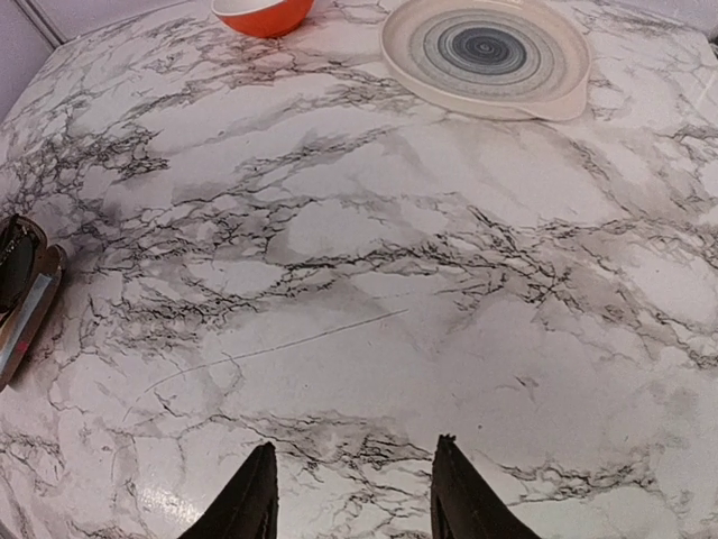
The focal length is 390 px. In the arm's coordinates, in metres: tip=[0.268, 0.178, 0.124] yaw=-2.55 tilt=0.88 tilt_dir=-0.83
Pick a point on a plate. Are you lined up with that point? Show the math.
Plate: at (485, 51)
Spot straight below the gripper: (389, 444)
Error right in the image ≈ 0.103 m
Error up in the image ≈ 0.297 m
Image right, in the arm's axes = (cos(yaw), sin(yaw)) = (cos(-2.55), sin(-2.55)) = (-0.830, -0.558)
Image up, in the arm's axes = (-sin(yaw), cos(yaw)) = (0.558, -0.830)
Move = error right · image right + error up · image up = 0.103 · (-0.830, -0.558) + 0.297 · (0.558, -0.830) = (0.080, -0.304) m
Target = tip + move = (0.268, 0.178) + (0.080, -0.304) = (0.348, -0.126) m
Length of the move = √(0.080² + (-0.304)²) = 0.314 m
Lined up (within 0.02 m)? 0.314 ≥ 0.02, so no
